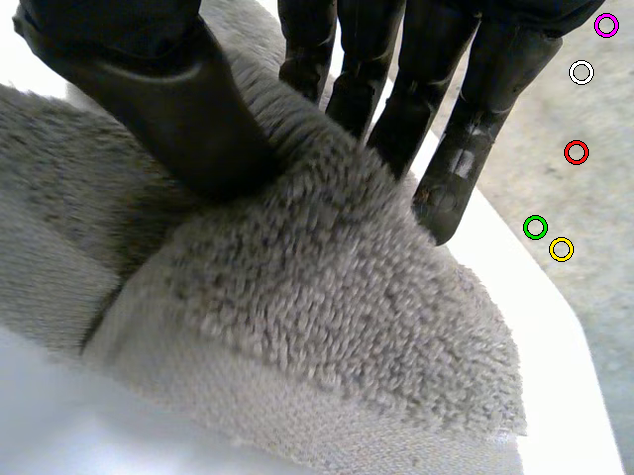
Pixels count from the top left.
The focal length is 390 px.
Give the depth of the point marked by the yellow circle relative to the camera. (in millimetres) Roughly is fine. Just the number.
654
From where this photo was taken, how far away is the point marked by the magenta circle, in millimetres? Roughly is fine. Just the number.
547
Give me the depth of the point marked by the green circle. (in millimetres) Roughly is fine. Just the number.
662
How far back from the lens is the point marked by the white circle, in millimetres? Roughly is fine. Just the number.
574
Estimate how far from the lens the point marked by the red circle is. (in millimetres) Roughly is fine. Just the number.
605
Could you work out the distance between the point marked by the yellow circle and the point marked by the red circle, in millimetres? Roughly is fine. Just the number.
162
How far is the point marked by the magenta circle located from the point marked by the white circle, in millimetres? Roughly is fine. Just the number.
64
